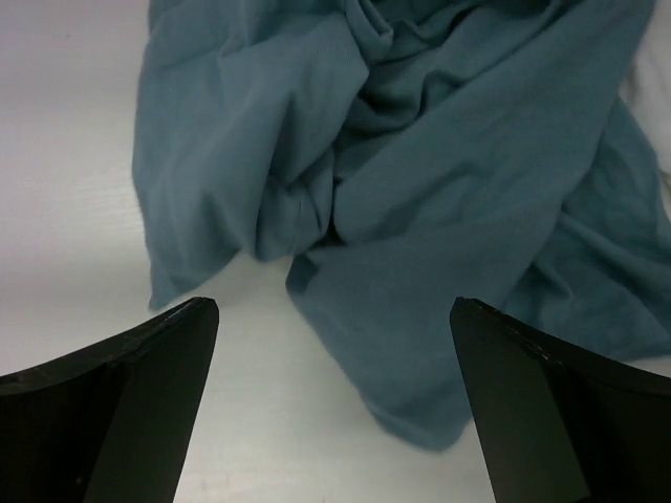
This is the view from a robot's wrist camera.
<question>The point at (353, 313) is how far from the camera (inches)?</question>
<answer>7.9 inches.</answer>
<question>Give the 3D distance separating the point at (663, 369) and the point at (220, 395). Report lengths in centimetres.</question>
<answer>25.5 centimetres.</answer>
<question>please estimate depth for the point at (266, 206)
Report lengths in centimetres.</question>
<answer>18.5 centimetres.</answer>
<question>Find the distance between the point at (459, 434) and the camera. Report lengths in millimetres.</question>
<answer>224 millimetres.</answer>
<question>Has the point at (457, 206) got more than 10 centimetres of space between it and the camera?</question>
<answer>Yep.</answer>
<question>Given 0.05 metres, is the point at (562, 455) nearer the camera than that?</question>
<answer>Nope.</answer>
